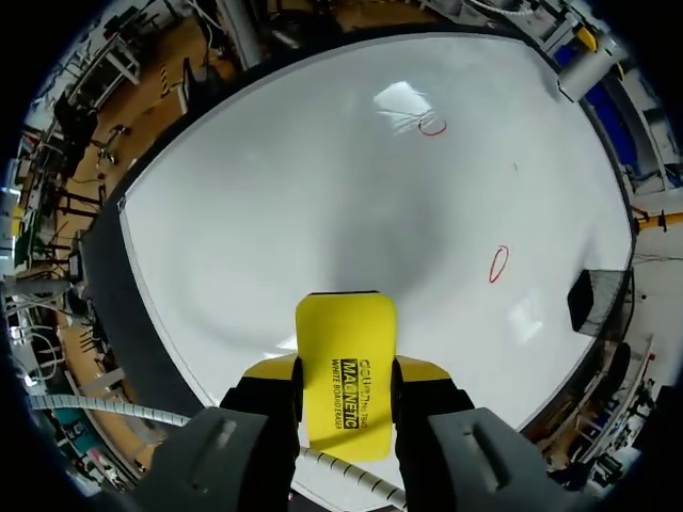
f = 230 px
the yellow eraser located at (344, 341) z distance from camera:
9.4 cm
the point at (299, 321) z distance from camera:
9.5 cm
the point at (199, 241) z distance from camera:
18.5 cm
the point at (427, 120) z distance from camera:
18.8 cm
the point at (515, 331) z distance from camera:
18.7 cm
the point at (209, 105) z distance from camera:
18.6 cm
